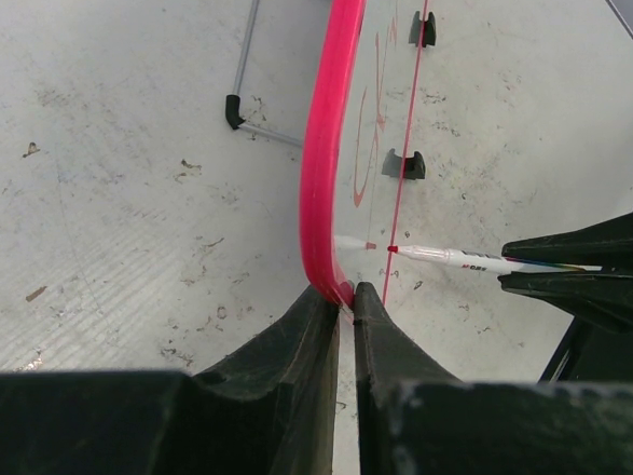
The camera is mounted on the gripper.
Seen from the camera, the spot at 104,206 lies at a depth of 12.6 inches.
Between the spot at 235,198 and the spot at 301,406, the more distant from the lens is the spot at 235,198.
The distance of the spot at 235,198 from the spot at 162,184 is about 2.0 inches.
Taking depth into account, the spot at 321,124 and the spot at 301,406 are 1.8 inches apart.
The estimated depth of the spot at 583,129 from the camera is 20.4 inches.
Along the camera's viewing axis, the spot at 541,135 is 19.3 inches out.
From the lens, the spot at 321,124 is about 3.1 inches away.
